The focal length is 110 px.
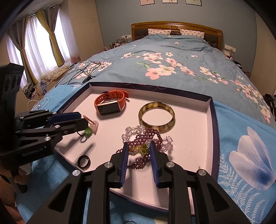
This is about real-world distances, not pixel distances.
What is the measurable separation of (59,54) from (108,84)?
98.51 inches

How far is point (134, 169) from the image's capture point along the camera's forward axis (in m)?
0.13

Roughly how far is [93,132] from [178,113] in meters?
0.15

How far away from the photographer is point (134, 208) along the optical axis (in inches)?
3.56

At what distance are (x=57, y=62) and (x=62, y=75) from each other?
47.6 cm

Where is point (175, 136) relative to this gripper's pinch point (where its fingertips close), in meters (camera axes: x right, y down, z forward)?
(0.054, -0.011, 0.022)

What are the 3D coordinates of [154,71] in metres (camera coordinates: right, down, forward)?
(0.071, -0.211, 0.428)

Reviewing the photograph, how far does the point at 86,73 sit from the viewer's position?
701 mm

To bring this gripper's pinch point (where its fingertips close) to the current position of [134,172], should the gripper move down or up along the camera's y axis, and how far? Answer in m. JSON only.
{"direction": "down", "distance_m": 0.031}

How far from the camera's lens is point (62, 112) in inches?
7.85

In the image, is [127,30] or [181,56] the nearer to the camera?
[181,56]

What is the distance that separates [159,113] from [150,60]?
0.46 meters

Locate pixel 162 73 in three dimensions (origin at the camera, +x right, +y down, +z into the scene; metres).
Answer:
(0.104, -0.199, 0.418)

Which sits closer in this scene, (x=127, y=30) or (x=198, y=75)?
(x=198, y=75)

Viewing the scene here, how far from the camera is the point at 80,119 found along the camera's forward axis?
0.442ft

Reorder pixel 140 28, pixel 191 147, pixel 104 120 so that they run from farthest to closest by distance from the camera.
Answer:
pixel 140 28, pixel 104 120, pixel 191 147

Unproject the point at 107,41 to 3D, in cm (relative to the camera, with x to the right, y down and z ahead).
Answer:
(-80.0, -201.7, 213.1)

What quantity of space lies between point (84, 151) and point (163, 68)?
462mm

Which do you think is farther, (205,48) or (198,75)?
(205,48)

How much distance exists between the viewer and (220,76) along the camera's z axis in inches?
18.88

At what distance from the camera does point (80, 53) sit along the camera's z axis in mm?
1787

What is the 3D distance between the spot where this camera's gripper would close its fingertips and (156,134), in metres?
0.03

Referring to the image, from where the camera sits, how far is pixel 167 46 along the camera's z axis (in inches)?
36.65

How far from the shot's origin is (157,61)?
50.6 cm

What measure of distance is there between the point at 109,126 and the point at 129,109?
0.05 metres

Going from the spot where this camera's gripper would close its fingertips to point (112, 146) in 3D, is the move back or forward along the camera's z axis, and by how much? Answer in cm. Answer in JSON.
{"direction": "forward", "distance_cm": 2.4}

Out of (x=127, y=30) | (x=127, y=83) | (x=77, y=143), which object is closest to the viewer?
(x=77, y=143)
